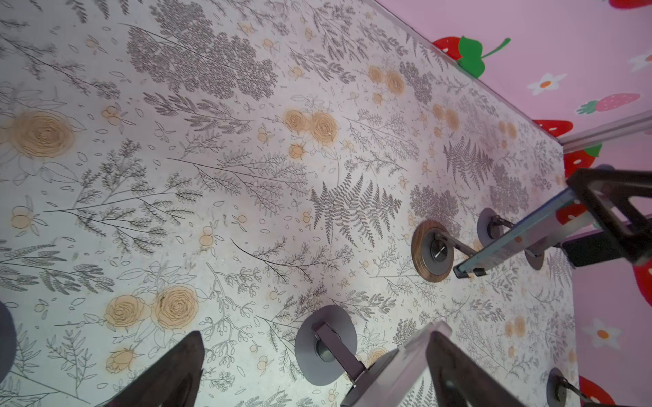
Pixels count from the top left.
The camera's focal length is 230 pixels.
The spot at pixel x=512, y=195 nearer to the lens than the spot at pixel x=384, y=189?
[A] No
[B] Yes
[A] No
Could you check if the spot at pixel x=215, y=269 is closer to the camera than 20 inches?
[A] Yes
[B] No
[A] Yes
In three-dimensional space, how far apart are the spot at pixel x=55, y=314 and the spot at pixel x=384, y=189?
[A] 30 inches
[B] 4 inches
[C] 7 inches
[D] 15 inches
[D] 15 inches
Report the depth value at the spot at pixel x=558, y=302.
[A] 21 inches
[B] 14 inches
[A] 21 inches
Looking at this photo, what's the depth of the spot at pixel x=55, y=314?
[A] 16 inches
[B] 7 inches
[B] 7 inches
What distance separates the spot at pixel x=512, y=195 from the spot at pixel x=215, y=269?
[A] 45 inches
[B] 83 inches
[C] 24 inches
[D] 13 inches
[C] 24 inches
